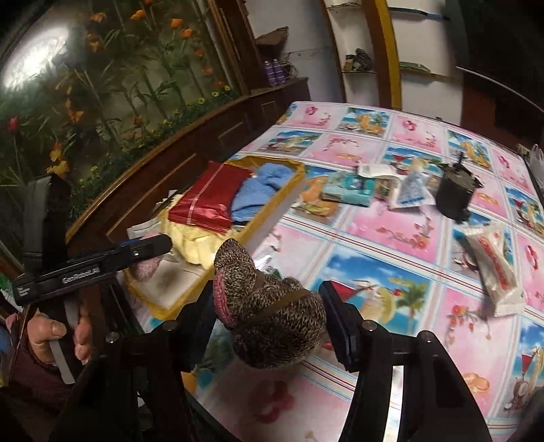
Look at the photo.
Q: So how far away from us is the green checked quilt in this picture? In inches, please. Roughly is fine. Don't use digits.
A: Not in the image.
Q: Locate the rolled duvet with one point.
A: Not in this picture.
Q: Who's farther from the camera here, the yellow-edged box at column 272, row 214 or the spot at column 233, row 257?
A: The yellow-edged box at column 272, row 214.
Q: Depth estimate for the spot at column 203, row 132, please. In inches, please. Roughly is fine. Don't use digits.
A: Forty-two inches.
Q: is there a blue knit here
Write 1 for yes and 0 for no.
A: 1
Q: What is the distance between the camera and the spot at column 147, row 123? In inches, please. Roughly is fine. Don't use digits.
A: Thirty-four inches.
Q: Give the pixel coordinates of a red packet.
A: column 207, row 201
